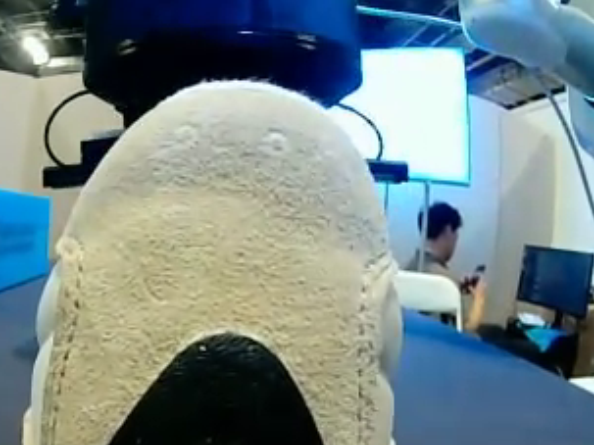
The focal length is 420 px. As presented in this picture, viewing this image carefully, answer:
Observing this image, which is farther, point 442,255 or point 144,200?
point 442,255

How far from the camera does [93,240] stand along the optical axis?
66 millimetres

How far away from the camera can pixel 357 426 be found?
0.067 meters

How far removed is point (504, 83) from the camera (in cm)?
451.2

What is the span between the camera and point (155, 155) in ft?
0.230

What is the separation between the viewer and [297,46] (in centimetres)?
8.1

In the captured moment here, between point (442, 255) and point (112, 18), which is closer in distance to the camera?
point (112, 18)

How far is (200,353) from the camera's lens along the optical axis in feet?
0.200

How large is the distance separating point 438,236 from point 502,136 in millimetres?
1078

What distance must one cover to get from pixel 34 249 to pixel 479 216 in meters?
2.362

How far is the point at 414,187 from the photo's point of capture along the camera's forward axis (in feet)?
7.227

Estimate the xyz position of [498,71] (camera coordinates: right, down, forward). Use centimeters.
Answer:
(256.4, -193.1, 448.2)

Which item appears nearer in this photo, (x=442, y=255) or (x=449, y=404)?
(x=449, y=404)

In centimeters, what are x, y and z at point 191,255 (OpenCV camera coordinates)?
(-1.8, 0.5, 6.7)

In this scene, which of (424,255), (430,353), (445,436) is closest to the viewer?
(445,436)

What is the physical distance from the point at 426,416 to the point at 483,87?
205.63 inches

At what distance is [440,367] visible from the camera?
1.187 ft

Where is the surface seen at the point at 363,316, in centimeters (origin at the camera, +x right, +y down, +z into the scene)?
(1.2, 1.6, 7.3)

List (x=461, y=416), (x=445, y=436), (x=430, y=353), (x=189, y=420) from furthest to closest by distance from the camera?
(x=430, y=353) → (x=461, y=416) → (x=445, y=436) → (x=189, y=420)

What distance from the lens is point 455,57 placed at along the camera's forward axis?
5.732ft

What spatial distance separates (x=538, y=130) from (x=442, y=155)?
1.523 meters

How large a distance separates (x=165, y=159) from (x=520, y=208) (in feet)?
9.502

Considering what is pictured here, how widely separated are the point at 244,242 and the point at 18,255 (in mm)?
588
